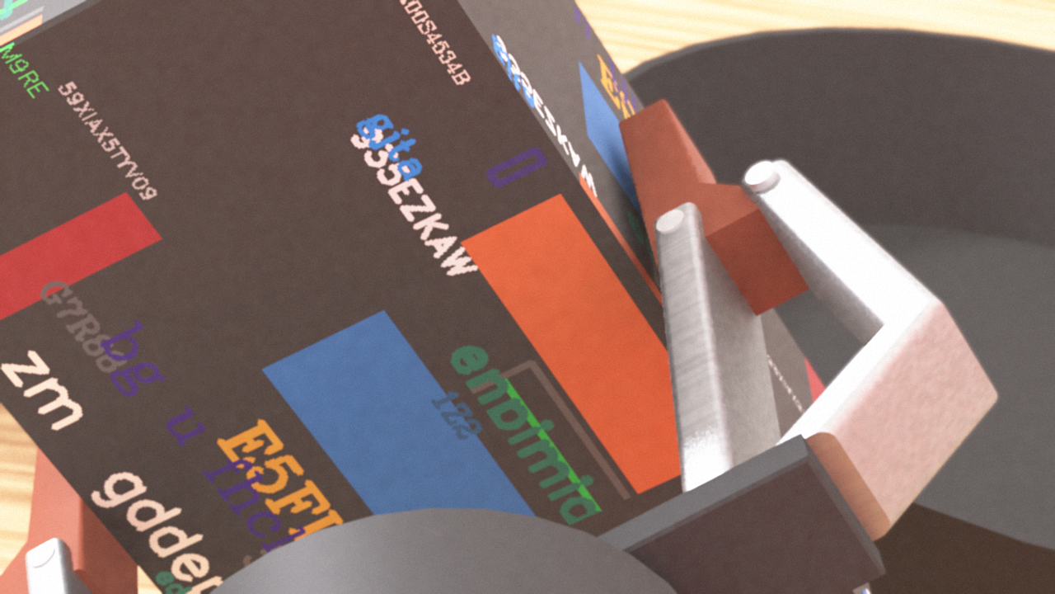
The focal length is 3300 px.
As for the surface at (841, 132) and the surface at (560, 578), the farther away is the surface at (841, 132).
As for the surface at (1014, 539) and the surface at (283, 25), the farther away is the surface at (1014, 539).
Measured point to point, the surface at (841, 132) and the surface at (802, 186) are 34 cm apart.
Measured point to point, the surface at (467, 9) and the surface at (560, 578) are 10 cm apart.
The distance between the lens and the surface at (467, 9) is 47 cm.
